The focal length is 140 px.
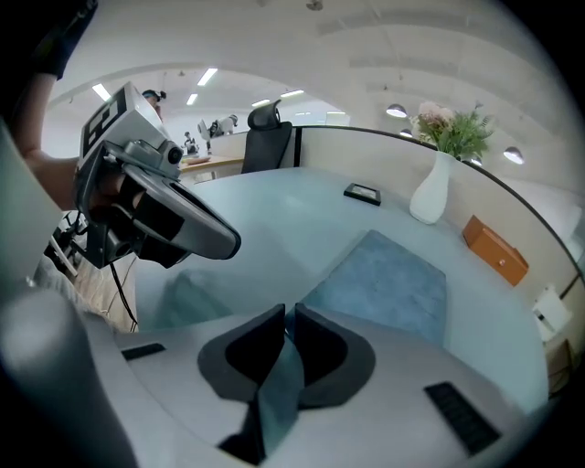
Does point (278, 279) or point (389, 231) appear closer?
point (278, 279)

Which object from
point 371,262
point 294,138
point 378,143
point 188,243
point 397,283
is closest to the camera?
point 188,243

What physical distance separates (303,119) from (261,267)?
19.279 ft

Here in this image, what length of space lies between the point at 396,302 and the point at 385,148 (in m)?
0.635

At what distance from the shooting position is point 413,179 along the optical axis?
1.414 ft

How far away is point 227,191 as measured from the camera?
0.370 m

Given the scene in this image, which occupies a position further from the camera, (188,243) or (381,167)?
(381,167)

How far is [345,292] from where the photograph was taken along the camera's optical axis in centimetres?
12.5

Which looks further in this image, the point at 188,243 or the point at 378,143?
the point at 378,143

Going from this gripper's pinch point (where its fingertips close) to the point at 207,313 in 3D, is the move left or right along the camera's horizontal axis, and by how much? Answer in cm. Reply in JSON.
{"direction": "left", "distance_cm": 7.2}

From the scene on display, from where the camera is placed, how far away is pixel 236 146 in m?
1.192

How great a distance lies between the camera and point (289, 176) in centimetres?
53.3

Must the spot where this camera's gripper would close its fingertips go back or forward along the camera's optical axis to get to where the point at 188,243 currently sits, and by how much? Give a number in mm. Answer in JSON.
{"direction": "back", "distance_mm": 23}

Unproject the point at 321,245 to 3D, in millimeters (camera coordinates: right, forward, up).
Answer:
(44, 201, -12)

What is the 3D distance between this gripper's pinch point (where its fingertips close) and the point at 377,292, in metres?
0.099

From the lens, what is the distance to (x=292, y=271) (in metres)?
0.160

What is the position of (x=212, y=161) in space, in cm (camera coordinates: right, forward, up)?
(-70.3, 103.8, 67.3)

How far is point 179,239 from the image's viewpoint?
8.0 centimetres

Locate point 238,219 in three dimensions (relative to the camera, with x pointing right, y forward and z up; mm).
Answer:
(-99, 245, 32)

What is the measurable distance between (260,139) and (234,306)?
100.4 cm

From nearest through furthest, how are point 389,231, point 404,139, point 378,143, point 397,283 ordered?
point 397,283 → point 389,231 → point 404,139 → point 378,143

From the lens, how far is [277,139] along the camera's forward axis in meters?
0.690

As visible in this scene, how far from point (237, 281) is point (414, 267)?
233 millimetres

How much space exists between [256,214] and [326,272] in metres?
0.176

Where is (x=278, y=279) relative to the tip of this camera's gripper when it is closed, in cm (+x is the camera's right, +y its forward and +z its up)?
(-0.8, 4.3, 0.6)

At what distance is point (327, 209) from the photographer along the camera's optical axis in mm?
302

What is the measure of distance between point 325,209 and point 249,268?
0.705ft
